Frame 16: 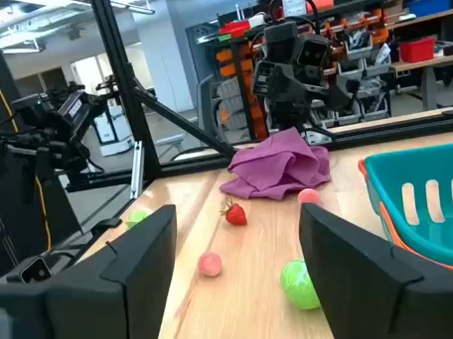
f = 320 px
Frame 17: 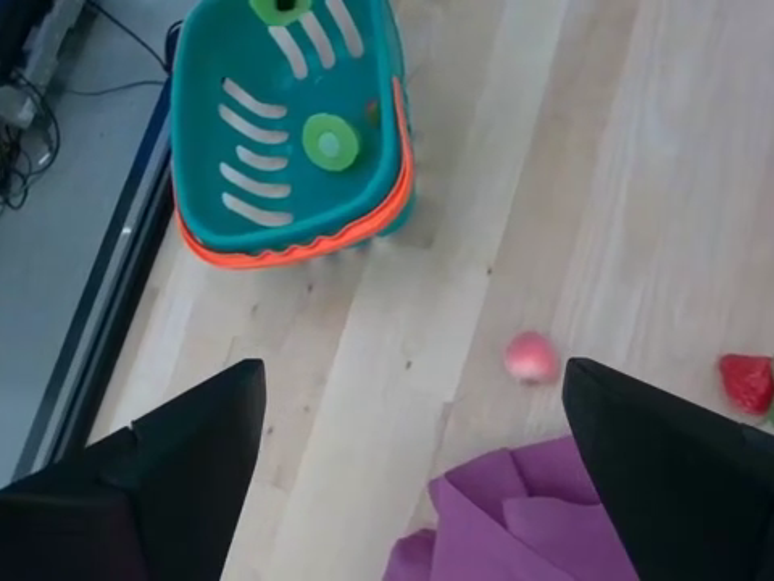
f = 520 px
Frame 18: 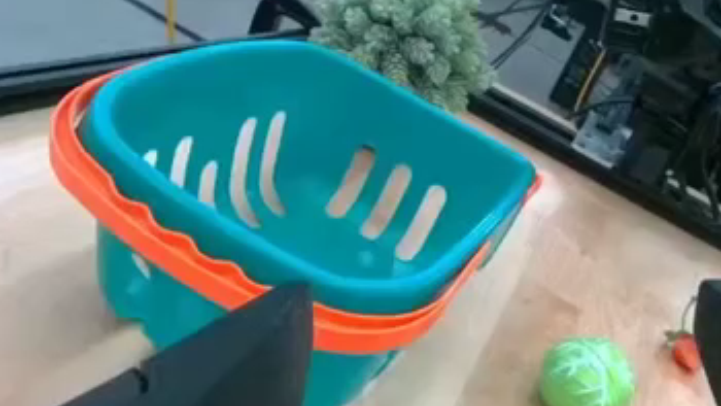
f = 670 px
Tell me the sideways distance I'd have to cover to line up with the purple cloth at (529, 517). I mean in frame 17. It's 6.7cm to the right.
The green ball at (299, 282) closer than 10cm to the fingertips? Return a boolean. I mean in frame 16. False
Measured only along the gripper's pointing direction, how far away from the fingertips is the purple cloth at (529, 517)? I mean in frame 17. Estimated 10.6cm.
